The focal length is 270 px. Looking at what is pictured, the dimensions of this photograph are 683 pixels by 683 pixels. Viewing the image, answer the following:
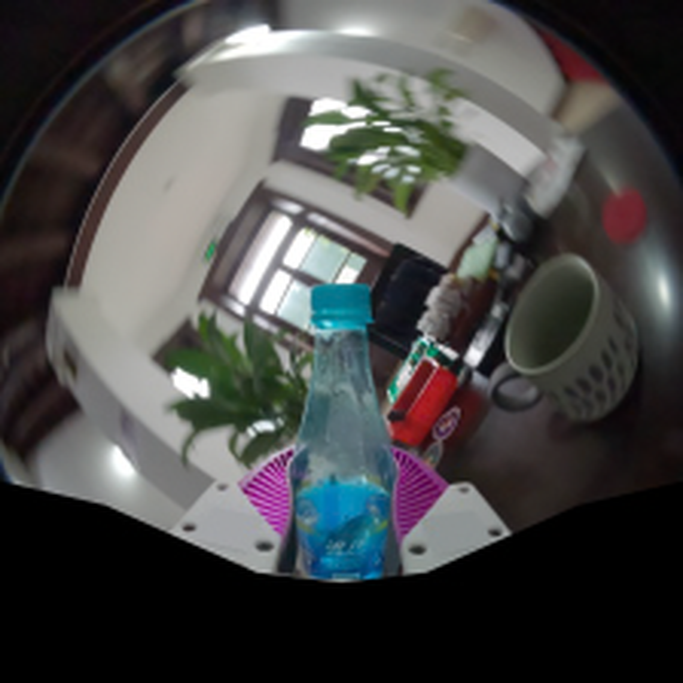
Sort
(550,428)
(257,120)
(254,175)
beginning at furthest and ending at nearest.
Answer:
(254,175) → (257,120) → (550,428)

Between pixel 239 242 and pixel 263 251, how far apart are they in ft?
1.334

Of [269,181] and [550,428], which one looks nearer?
[550,428]

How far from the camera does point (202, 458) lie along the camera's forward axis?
3.494 ft

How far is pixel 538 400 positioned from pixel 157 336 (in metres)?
4.185

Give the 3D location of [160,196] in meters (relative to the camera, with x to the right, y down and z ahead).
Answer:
(-1.989, -1.557, 2.032)

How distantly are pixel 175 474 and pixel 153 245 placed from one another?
2.650 metres

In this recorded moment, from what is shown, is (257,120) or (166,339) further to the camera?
(166,339)

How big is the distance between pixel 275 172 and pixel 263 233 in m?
0.966

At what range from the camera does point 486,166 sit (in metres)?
0.449

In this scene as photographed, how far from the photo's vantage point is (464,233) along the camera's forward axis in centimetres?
318.2

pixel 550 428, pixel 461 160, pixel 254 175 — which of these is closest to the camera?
pixel 550 428

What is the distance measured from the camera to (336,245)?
12.010 feet

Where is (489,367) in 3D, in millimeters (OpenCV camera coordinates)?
(250, 47, 405)

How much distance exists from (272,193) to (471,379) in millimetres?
3786

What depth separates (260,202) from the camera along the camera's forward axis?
3.426 metres

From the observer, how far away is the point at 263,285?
3.837m

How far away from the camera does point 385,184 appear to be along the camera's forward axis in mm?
3065

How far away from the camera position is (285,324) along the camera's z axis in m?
3.925

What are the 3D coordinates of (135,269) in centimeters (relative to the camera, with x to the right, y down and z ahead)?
(-240.9, -81.5, 229.2)

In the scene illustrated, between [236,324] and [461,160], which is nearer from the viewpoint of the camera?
[461,160]

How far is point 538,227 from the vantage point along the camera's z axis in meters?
0.401

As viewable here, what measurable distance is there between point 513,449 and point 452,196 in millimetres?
3749
